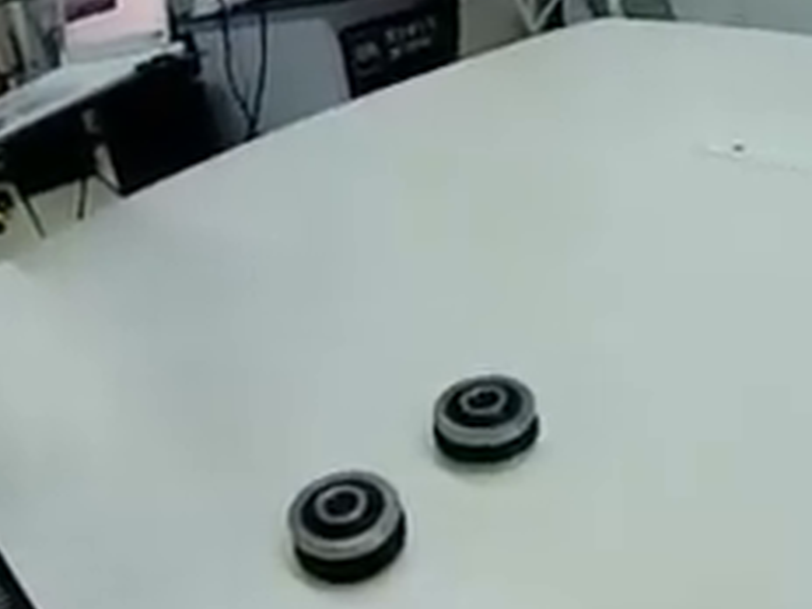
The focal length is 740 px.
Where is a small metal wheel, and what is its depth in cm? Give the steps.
Location: (351, 526)
Endpoints: (288, 528), (404, 528)
Span in the image = 404 - 288 = 116 px
Physical span ≈ 4.2 cm
Distance = focal length * physical span / span in the image = 740 * 4.2 / 116 = 26.8 cm
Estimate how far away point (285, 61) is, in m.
2.340
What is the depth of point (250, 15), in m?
2.304
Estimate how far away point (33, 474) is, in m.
0.340
